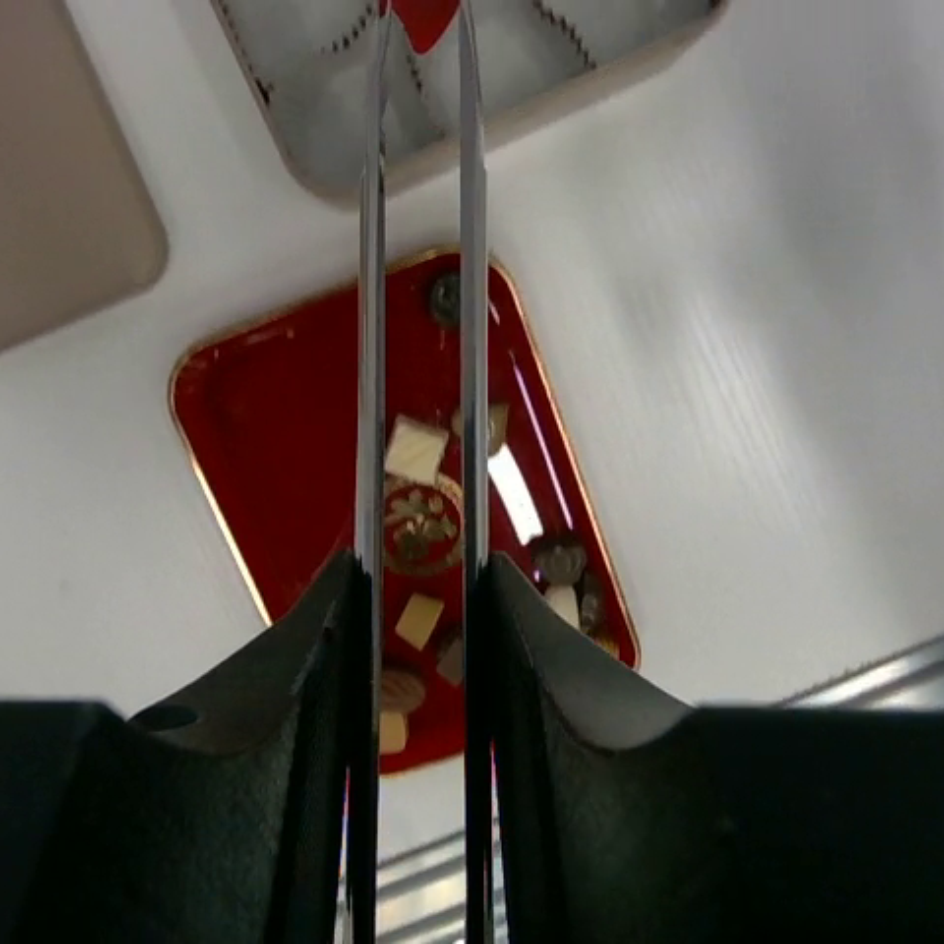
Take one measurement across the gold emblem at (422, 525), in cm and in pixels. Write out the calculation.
True span ≈ 4.6 cm
Edge pixels: (422, 484), (422, 575)
Span in the image = 575 - 484 = 91 px
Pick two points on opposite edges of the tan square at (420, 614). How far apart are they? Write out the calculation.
True span ≈ 2.4 cm
Edge pixels: (407, 641), (428, 599)
Span in the image = √((428 - 407)² + (641 - 599)²) = 47 px
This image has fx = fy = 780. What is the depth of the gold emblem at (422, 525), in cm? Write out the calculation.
Distance = focal length · true span / span in the image = 780 · 4.6 / 91 = 39.4 cm
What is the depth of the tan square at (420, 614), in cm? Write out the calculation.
Distance = focal length · true span / span in the image = 780 · 2.4 / 47 = 39.8 cm
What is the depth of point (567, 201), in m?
0.349
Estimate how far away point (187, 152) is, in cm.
34.5
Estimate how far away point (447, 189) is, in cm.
34.8
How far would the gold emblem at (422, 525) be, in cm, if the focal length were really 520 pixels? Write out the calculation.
Distance = focal length · true span / span in the image = 520 · 4.6 / 91 = 26.3 cm
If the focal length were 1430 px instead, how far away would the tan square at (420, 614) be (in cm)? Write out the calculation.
Distance = focal length · true span / span in the image = 1430 · 2.4 / 47 = 73.0 cm
